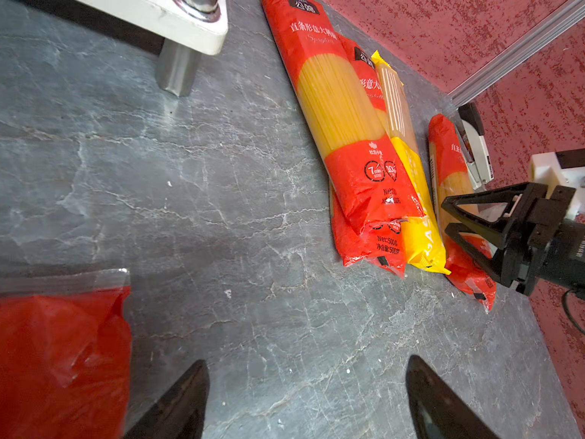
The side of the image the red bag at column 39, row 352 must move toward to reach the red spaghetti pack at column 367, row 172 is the right.
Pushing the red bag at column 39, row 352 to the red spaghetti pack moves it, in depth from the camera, farther
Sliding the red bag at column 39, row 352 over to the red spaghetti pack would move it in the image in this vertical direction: up.
